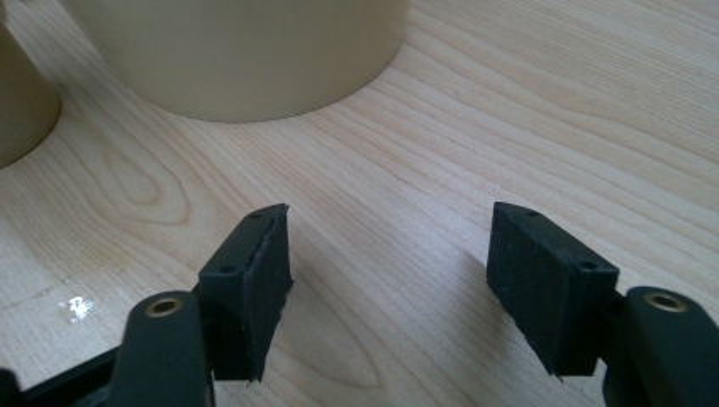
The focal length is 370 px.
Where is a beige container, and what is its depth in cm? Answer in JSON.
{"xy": [246, 51], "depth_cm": 11.3}
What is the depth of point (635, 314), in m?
0.06
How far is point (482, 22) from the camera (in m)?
0.17
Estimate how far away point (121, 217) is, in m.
0.12
